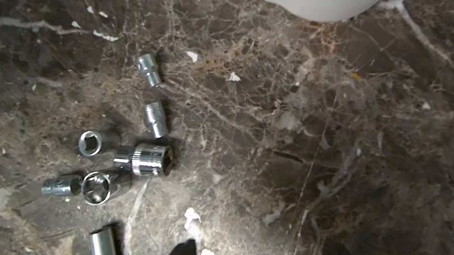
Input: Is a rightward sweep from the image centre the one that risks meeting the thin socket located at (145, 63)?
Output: no
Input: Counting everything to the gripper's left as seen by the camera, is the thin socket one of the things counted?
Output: yes
